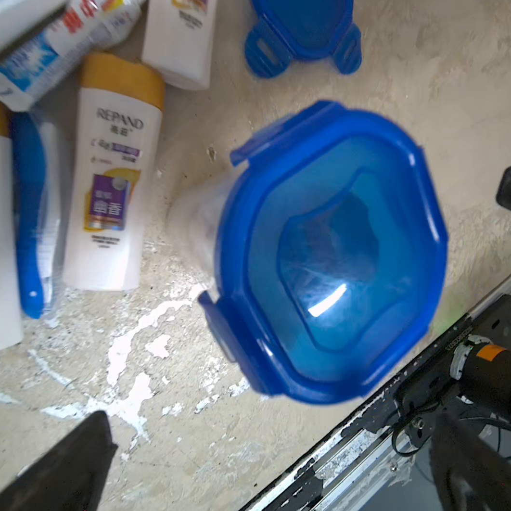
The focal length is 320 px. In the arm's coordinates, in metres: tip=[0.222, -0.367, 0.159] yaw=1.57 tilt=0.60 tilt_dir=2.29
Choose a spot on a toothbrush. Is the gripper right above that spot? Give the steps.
Toothbrush: pixel (29, 214)
Where the gripper would land: (176, 310)
Gap right in the image ~ -0.077 m
Gap up in the image ~ 0.062 m
Image right, in the arm's axes = (cos(yaw), sin(yaw)) = (cos(1.57), sin(1.57)) = (0.001, 1.000)
Image up, in the arm's axes = (-sin(yaw), cos(yaw)) = (-1.000, 0.001)
Move = gap right * image right + gap up * image up = -0.077 * (0.001, 1.000) + 0.062 * (-1.000, 0.001) = (-0.062, -0.077) m
Target = tip + move = (0.222, -0.367) + (-0.062, -0.077) = (0.160, -0.444) m
Length of the move = sqrt((-0.062)**2 + (-0.077)**2) = 0.099 m
Lined up (within 0.02 m)? 0.099 >= 0.02, so no
